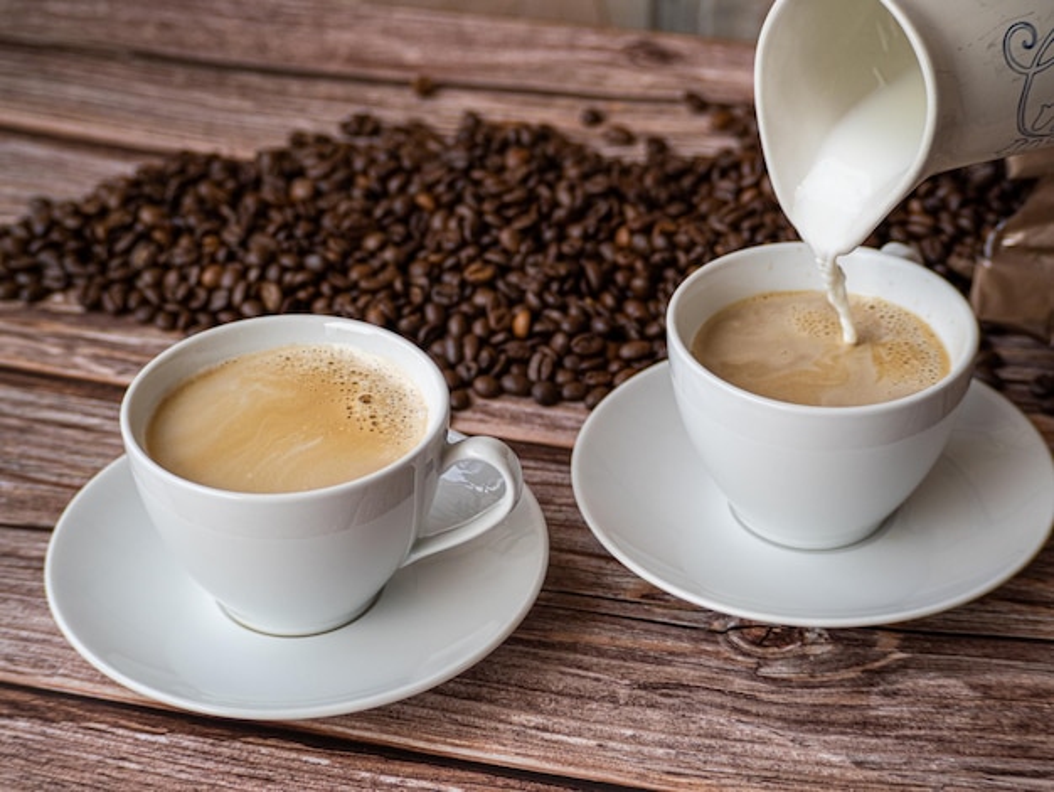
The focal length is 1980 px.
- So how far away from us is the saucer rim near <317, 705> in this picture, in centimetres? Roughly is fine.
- Approx. 55 cm.
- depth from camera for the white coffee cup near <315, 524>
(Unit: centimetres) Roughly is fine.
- Approx. 56 cm.
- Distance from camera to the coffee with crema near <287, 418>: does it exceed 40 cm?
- Yes.
